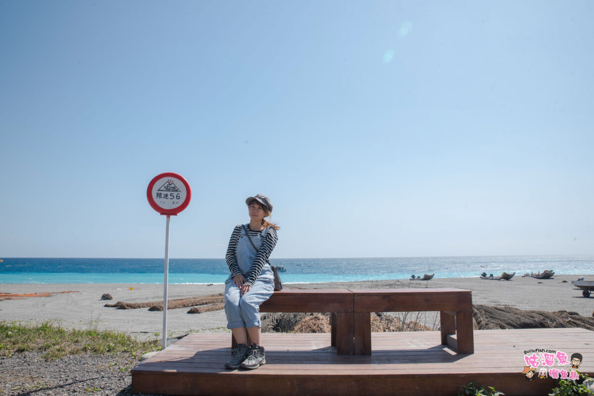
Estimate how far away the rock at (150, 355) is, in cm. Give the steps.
Opposite edges: (139, 359), (159, 351)
Physical size: about 26.3 cm
Size in pixels = sqrt((159 - 139)^2 + (359 - 351)^2) = 22 px
Focal length: about 340 px
Distance from the camera = focal length * physical size / size in pixels = 340 * 26.3 / 22 = 406.5 cm
